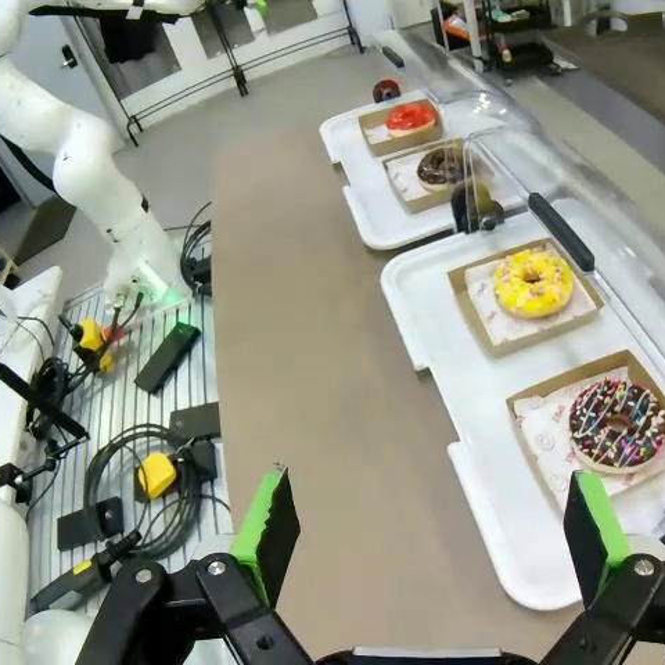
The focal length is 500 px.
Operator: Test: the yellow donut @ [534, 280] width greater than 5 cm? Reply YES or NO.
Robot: YES.
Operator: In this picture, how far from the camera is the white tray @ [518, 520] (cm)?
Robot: I'd estimate 43.4 cm.
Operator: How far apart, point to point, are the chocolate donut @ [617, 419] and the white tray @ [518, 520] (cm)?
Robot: Looks like 13.0 cm.
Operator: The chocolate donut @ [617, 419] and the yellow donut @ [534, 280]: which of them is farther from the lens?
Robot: The yellow donut is the more distant one.
